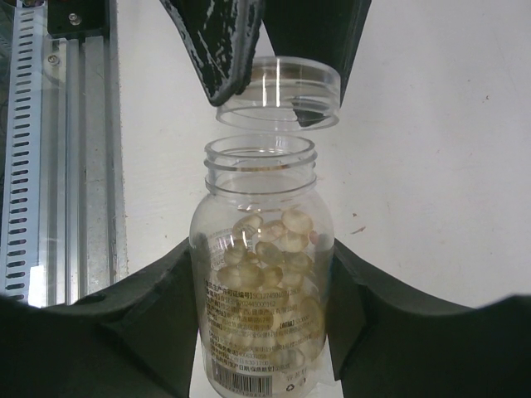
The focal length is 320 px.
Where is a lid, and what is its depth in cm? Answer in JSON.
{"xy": [292, 93], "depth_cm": 8.8}
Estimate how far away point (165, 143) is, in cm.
34.7
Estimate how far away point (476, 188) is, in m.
0.334
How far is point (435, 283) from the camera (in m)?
0.310
